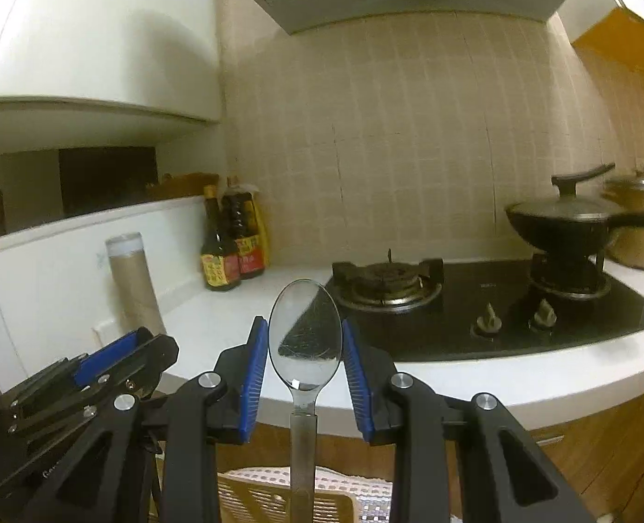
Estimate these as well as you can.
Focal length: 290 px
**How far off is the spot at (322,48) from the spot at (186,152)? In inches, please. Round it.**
roughly 23in

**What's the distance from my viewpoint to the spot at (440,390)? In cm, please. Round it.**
roughly 28cm

